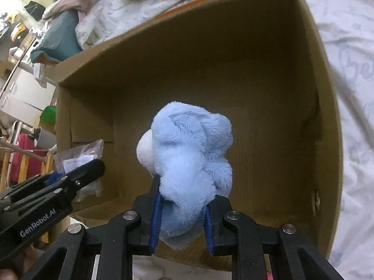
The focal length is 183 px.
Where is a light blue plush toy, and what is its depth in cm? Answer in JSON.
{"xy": [190, 149], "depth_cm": 11.0}
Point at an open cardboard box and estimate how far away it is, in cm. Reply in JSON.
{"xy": [323, 84], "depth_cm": 8.0}
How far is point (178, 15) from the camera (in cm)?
11.0
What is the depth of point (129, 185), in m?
0.265
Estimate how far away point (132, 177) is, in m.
0.263
